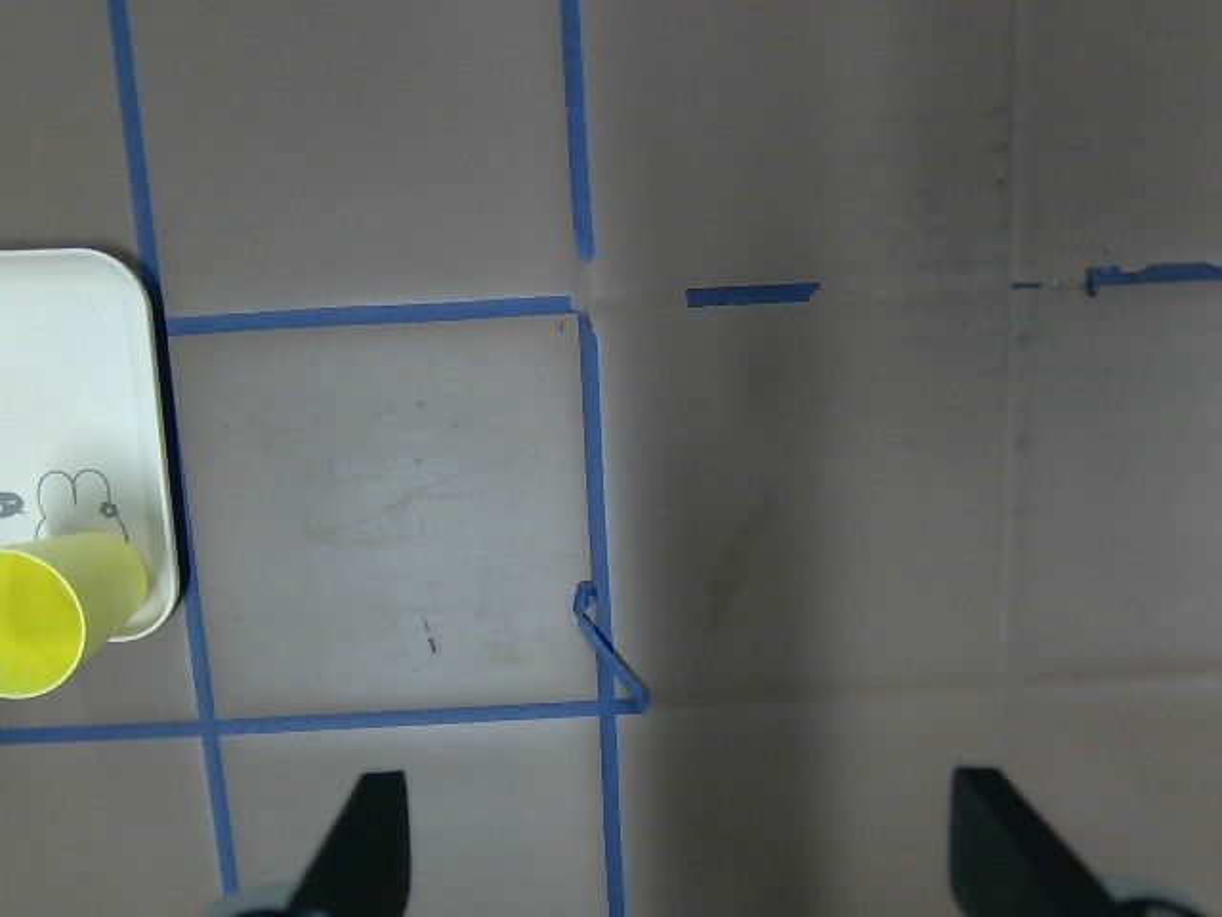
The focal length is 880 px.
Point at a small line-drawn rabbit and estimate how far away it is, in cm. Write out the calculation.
Position in the image: (75, 507)
Opposite edges: (39, 502), (116, 504)
Apparent span = √((116 − 39)² + (504 − 502)²) = 77 px
True span ≈ 4.4 cm
Depth = focal length × true span / apparent span = 880 × 4.4 / 77 = 50.3 cm
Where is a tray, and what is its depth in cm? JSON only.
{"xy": [77, 365], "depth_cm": 49.2}
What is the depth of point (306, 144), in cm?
47.7
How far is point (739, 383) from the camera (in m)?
0.50
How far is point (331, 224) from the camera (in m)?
0.48
